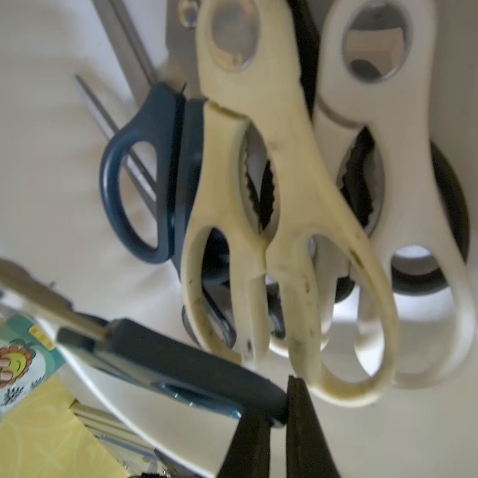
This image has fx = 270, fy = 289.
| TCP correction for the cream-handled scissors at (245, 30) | 0.7 centimeters to the left and 10.1 centimeters up |
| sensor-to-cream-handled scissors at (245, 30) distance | 6.2 centimeters |
